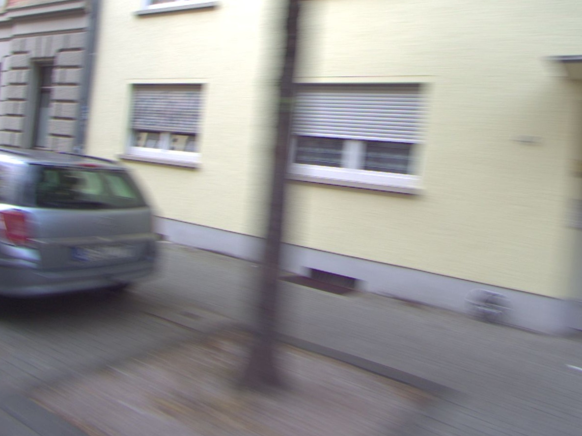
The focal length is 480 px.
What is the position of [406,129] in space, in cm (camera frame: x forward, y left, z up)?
(662, -163, 119)

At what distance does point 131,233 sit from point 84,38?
7.80 meters

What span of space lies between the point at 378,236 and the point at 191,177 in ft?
12.9

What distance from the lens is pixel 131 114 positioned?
1029 cm

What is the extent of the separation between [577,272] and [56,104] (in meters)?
10.9

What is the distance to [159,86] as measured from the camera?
982cm

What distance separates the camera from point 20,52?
12501 millimetres

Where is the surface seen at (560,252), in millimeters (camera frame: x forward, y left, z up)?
(5356, -3139, -397)

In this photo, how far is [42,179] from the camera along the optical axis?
4.40 m

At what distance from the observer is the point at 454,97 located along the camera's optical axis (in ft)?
20.1

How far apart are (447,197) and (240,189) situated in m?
3.63

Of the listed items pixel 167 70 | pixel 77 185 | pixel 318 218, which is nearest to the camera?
pixel 77 185

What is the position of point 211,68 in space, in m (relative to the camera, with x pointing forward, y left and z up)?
(8.76, 1.40, 2.57)

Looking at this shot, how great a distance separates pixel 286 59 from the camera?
3.16m

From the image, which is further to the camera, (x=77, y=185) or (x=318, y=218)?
(x=318, y=218)

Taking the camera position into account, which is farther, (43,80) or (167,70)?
(43,80)

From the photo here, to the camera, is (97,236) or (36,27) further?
(36,27)

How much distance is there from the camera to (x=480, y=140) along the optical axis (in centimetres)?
593

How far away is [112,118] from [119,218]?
20.7 ft

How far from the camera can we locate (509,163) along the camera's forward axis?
5.71 m

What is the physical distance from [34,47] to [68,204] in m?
9.23

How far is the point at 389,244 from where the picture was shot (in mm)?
6671

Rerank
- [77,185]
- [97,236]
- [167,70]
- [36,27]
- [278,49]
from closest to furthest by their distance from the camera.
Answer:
[278,49], [97,236], [77,185], [167,70], [36,27]
